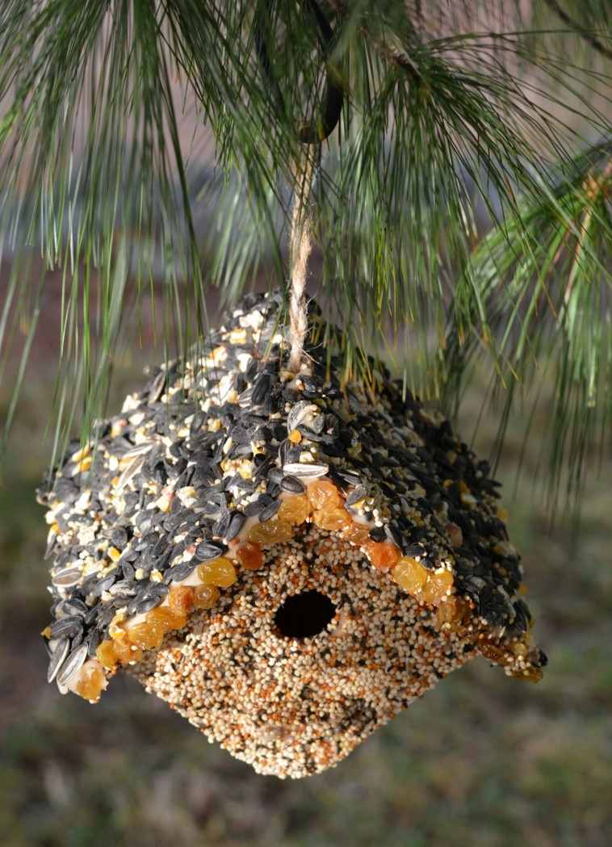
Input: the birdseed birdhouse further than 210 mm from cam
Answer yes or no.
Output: Yes.
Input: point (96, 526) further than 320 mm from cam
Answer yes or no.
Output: Yes.
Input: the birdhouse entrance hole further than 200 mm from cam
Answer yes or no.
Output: Yes.
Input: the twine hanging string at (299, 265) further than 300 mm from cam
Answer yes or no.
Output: Yes.
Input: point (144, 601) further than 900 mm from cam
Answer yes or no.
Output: No.
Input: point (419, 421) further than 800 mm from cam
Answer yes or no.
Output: No.
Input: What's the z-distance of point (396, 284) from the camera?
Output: Its depth is about 427 mm.
